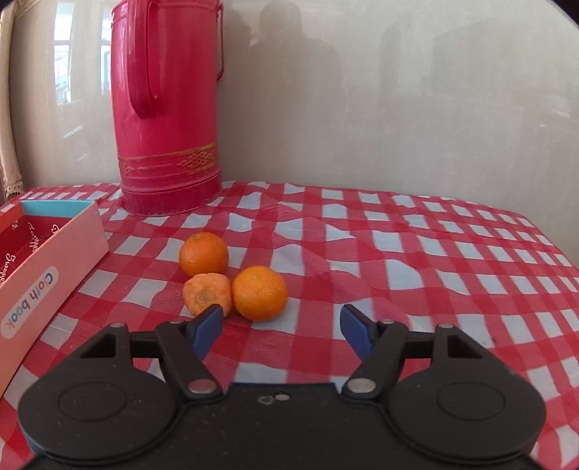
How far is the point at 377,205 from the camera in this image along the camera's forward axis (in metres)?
0.356

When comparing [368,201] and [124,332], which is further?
[368,201]

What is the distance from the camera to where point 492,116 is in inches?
12.84

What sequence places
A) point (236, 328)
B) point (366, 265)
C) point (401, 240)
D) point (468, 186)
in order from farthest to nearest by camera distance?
point (468, 186) → point (401, 240) → point (366, 265) → point (236, 328)

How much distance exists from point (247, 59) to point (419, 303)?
1.304 ft

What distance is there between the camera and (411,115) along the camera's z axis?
358 mm

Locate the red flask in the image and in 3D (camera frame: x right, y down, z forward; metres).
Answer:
(164, 109), at (-0.131, -0.152, 0.252)

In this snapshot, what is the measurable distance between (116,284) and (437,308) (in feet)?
0.892

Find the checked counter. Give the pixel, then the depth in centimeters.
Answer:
(434,275), 22.2 centimeters

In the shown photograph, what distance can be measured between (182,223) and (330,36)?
1.123 feet

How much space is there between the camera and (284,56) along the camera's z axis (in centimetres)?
33.4

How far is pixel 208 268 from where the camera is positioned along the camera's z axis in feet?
0.660

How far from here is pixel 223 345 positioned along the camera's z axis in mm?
162

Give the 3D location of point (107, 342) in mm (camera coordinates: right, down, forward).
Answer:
(-59, 33, 73)

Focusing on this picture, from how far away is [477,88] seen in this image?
308 millimetres

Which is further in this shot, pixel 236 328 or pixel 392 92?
pixel 392 92

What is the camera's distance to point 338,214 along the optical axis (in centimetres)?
32.4

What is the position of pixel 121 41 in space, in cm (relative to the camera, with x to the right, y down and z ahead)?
(-18.7, -23.7, 20.0)

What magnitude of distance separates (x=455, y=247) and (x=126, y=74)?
0.433 m
